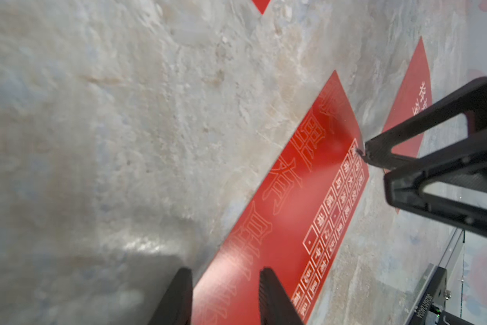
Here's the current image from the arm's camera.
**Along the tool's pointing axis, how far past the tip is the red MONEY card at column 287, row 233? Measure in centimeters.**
Estimated 3.8 cm.

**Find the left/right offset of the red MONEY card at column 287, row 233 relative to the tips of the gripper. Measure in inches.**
Just about 1.3 in to the right.

